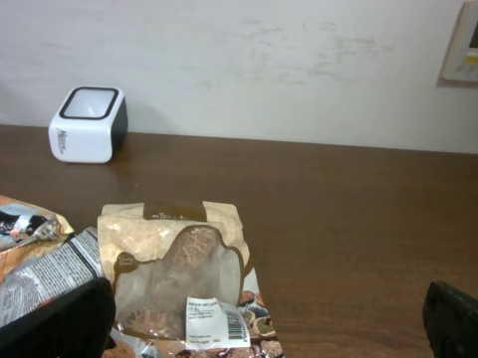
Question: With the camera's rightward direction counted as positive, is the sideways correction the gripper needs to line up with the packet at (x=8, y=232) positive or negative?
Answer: negative

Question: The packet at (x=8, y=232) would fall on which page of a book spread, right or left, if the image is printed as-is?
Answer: left

